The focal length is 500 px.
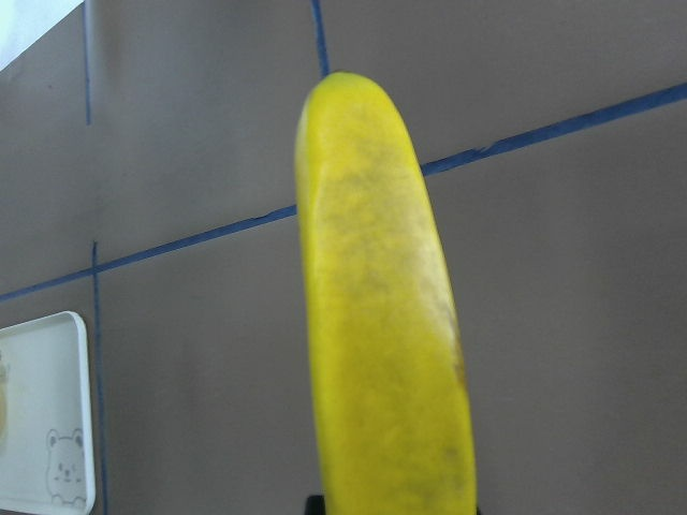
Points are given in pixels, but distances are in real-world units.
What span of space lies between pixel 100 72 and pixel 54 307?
0.338 metres

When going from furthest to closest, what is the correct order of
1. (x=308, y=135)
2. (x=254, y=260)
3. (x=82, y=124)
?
1. (x=82, y=124)
2. (x=254, y=260)
3. (x=308, y=135)

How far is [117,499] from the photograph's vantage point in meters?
0.597

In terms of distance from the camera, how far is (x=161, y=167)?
594 millimetres

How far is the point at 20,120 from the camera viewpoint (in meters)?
0.811

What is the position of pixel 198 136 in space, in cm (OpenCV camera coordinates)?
(-16.6, -13.4, 56.0)

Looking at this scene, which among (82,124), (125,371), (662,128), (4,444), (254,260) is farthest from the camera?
(4,444)

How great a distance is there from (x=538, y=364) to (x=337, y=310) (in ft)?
0.891

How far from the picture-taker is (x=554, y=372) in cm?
33.9

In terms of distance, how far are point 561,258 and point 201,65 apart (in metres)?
0.443

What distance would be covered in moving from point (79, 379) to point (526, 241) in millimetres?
588

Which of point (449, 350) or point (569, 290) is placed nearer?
point (449, 350)

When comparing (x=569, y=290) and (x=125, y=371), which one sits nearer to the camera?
(x=569, y=290)

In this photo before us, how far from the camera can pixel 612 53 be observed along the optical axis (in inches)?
13.08

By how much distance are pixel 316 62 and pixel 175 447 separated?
0.433 metres

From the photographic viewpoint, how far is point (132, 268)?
0.613m

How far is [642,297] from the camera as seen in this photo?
313mm

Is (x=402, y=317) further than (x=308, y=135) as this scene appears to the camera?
No

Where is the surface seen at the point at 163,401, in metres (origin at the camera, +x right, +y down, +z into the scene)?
(-0.205, 0.166, 0.562)

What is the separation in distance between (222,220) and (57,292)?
34.6 centimetres

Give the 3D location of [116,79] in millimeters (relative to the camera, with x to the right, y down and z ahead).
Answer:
(-304, -235, 661)

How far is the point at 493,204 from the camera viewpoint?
0.370 m

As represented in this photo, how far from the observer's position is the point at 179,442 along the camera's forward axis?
54.3cm
